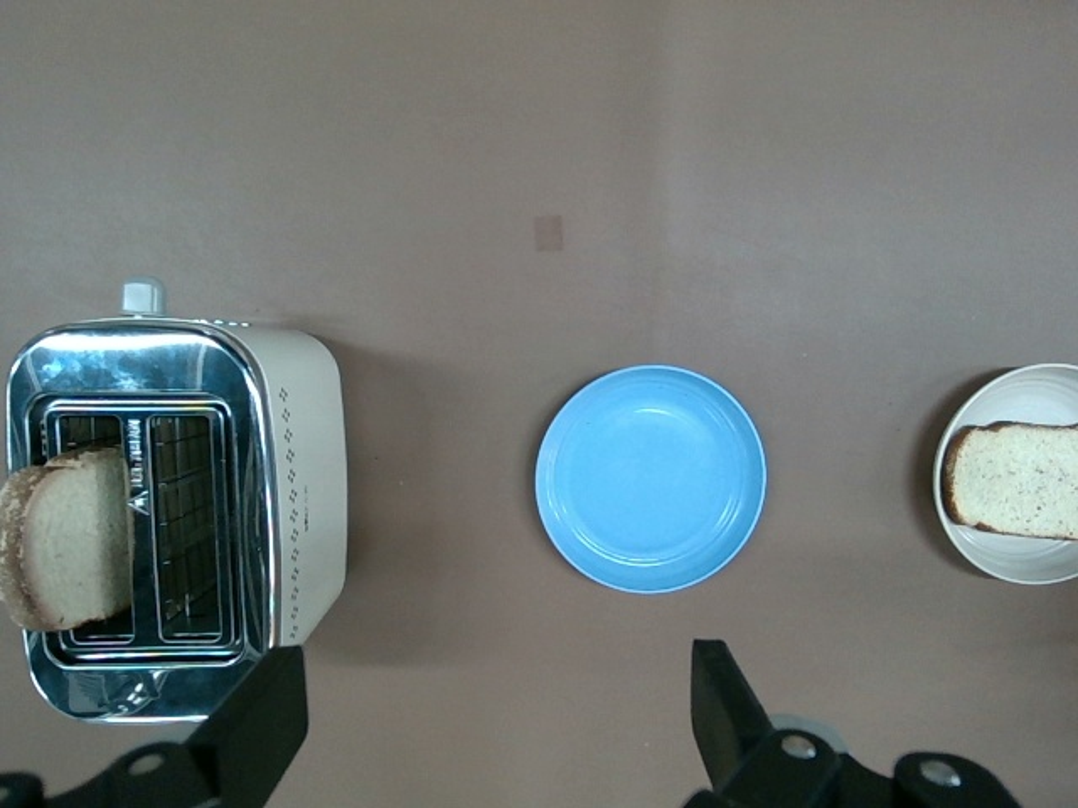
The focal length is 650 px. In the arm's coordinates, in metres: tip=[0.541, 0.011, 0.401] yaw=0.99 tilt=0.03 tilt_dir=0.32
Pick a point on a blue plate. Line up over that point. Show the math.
Blue plate: pixel (649, 470)
Spot straight below the gripper: (520, 431)
Error right in the picture ≈ 0.112 m
Error up in the picture ≈ -0.035 m
Picture right, in the arm's axes = (cos(yaw), sin(yaw)) = (cos(0.99), sin(0.99)) = (0.549, 0.836)
Picture up, in the arm's axes = (-sin(yaw), cos(yaw)) = (-0.836, 0.549)
Move = error right * picture right + error up * picture up = 0.112 * (0.549, 0.836) + (-0.035) * (-0.836, 0.549) = (0.091, 0.074) m
New position = tip + move = (0.541, 0.011) + (0.091, 0.074) = (0.632, 0.085) m
Distance to move = sqrt(0.091^2 + 0.074^2) = 0.117 m
Already lined up (within 0.02 m)? 0.117 >= 0.02, so no
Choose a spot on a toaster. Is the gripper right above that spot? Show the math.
Toaster: pixel (223, 411)
Spot straight below the gripper: (520, 431)
Error right in the picture ≈ -0.172 m
Error up in the picture ≈ 0.041 m
Picture right, in the arm's axes = (cos(yaw), sin(yaw)) = (cos(0.99), sin(0.99)) = (0.549, 0.836)
Picture up, in the arm's axes = (-sin(yaw), cos(yaw)) = (-0.836, 0.549)
Move = error right * picture right + error up * picture up = -0.172 * (0.549, 0.836) + 0.041 * (-0.836, 0.549) = (-0.129, -0.121) m
New position = tip + move = (0.541, 0.011) + (-0.129, -0.121) = (0.412, -0.110) m
Distance to move = sqrt((-0.129)^2 + (-0.121)^2) = 0.177 m
Lined up (within 0.02 m)? 0.177 >= 0.02, so no
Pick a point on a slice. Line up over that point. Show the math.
Slice: pixel (64, 517)
Spot straight below the gripper: (520, 431)
Error right in the picture ≈ -0.253 m
Error up in the picture ≈ -0.014 m
Picture right, in the arm's axes = (cos(yaw), sin(yaw)) = (cos(0.99), sin(0.99)) = (0.549, 0.836)
Picture up, in the arm's axes = (-sin(yaw), cos(yaw)) = (-0.836, 0.549)
Move = error right * picture right + error up * picture up = -0.253 * (0.549, 0.836) + (-0.014) * (-0.836, 0.549) = (-0.127, -0.219) m
New position = tip + move = (0.541, 0.011) + (-0.127, -0.219) = (0.414, -0.208) m
Distance to move = sqrt((-0.127)^2 + (-0.219)^2) = 0.253 m
Already lined up (within 0.02 m)? 0.253 >= 0.02, so no
